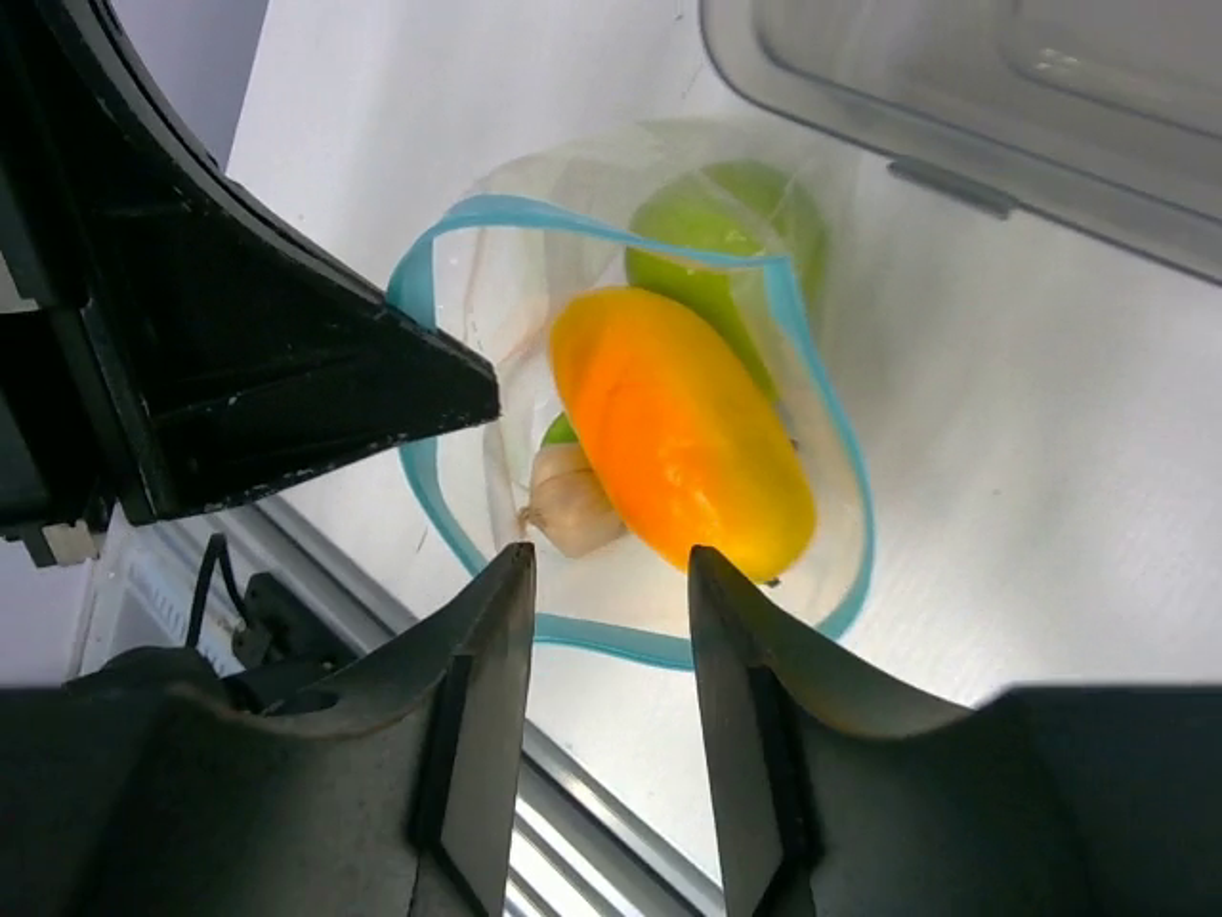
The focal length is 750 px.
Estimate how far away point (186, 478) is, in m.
0.15
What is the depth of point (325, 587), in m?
0.48
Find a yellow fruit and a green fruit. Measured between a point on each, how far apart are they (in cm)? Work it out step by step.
Yellow fruit: at (690, 449), depth ≈ 22.3 cm
Green fruit: at (562, 430), depth ≈ 27.4 cm
Gap in the image plane ≈ 4.3 cm
Depth gap = 27.4 - 22.3 = 5.1 cm
Distance = sqrt(gap in the image plane^2 + depth gap^2) = sqrt(4.3^2 + 5.1^2) = 6.7 cm
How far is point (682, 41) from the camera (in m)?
0.34
